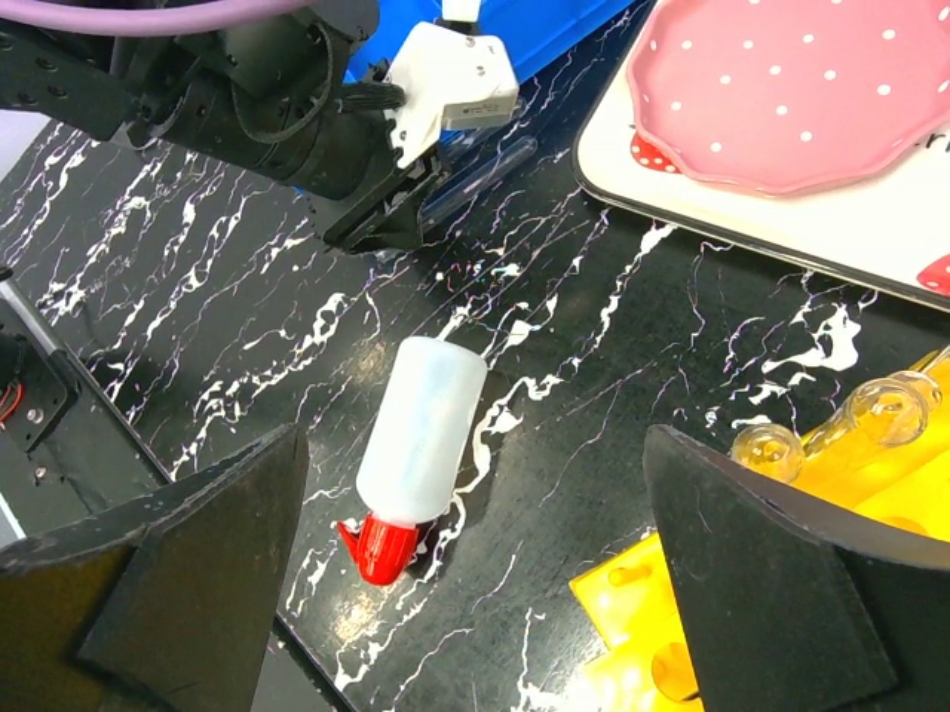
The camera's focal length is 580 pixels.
Is the bottle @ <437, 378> more than 30cm distant from the gripper fingertips along a straight line? No
Is the blue bin @ <539, 30> within 25cm of the gripper's fingertips by straight-line distance? No
